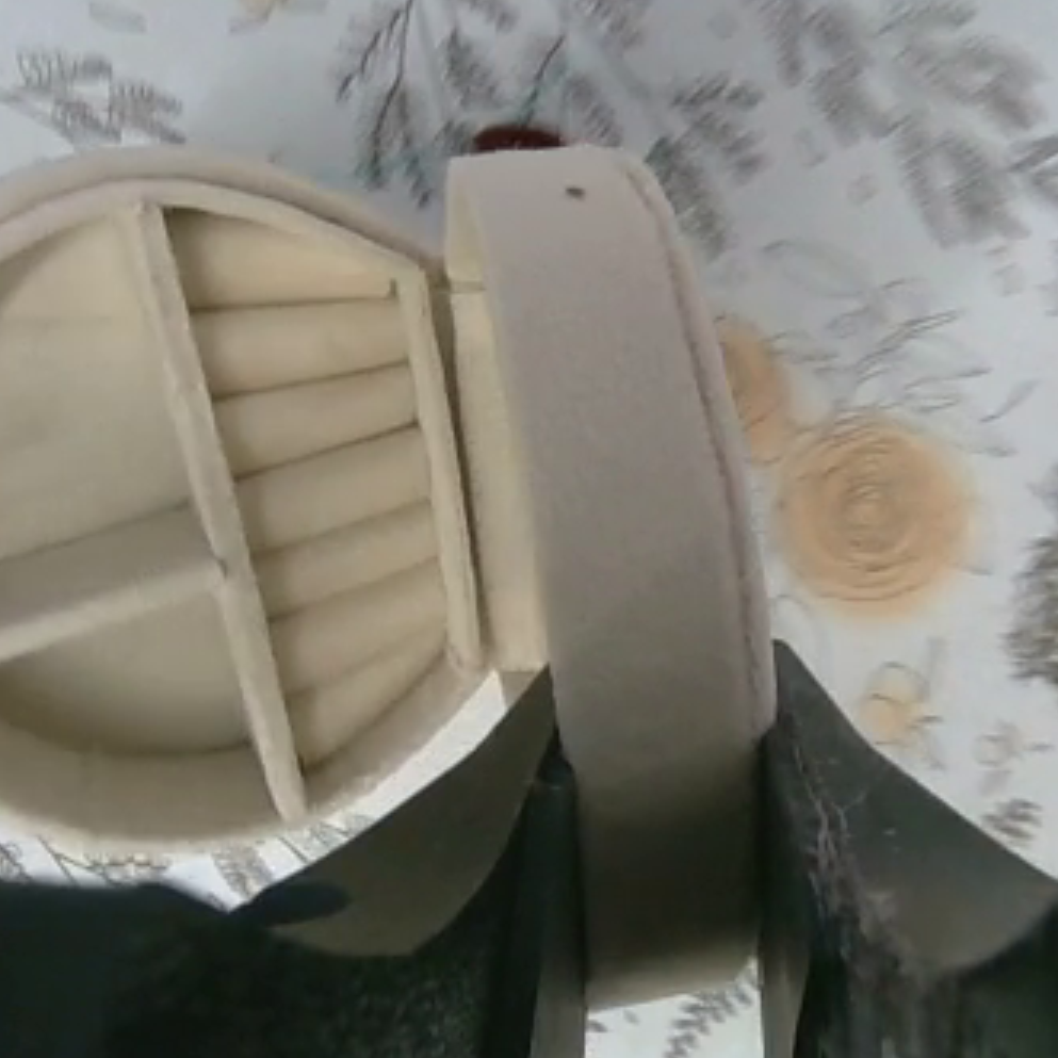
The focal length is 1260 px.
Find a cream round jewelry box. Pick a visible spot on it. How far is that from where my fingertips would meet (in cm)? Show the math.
Where the fingertips would meet: at (680, 666), depth: about 14.9 cm
Cream round jewelry box: at (174, 477), depth: about 17.7 cm
Forward = object depth - fingertip depth = 17.7 - 14.9 = 2.8 cm
Right of the fingertips: about -7.2 cm
Down from the fingertips: about -2.3 cm
Distance = sqrt(forward^2 + right^2 + down^2) = sqrt(2.8^2 + (-7.2)^2 + (-2.3)^2) = 8.1 cm
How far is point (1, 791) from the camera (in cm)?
16.9
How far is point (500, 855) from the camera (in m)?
0.084
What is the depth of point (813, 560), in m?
0.258
